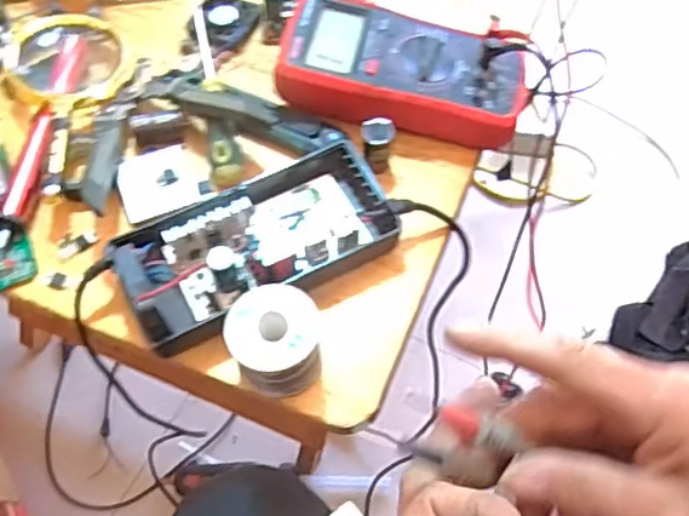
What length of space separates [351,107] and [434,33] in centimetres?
8.8

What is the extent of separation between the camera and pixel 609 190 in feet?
3.802

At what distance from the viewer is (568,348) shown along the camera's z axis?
0.885 ft

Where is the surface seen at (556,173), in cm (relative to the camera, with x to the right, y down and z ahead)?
(35.5, -14.1, 117.0)

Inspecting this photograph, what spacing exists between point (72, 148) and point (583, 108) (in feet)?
3.104

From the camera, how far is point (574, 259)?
110.2cm

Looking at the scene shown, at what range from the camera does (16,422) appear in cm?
99.6

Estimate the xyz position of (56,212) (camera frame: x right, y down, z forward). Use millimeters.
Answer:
(-206, -33, 507)

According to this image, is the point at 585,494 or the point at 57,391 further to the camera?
the point at 57,391

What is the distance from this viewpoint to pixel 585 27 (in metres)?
1.666

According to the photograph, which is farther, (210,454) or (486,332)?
(210,454)

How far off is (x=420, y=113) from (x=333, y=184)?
0.272ft

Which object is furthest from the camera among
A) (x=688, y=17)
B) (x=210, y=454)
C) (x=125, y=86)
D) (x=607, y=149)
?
(x=688, y=17)

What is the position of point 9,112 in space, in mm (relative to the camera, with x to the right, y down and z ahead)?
(-259, -113, 547)

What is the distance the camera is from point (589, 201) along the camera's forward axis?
1155 mm

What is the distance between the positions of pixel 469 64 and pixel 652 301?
2.179ft

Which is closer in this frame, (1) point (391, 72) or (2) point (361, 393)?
(2) point (361, 393)

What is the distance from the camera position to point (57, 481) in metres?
0.949

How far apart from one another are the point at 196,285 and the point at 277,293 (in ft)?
0.247

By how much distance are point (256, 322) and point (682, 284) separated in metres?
0.827

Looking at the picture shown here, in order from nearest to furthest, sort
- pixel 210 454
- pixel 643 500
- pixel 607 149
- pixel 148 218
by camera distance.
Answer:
pixel 643 500, pixel 148 218, pixel 210 454, pixel 607 149

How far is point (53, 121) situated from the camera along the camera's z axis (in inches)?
20.23

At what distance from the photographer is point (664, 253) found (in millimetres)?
1090
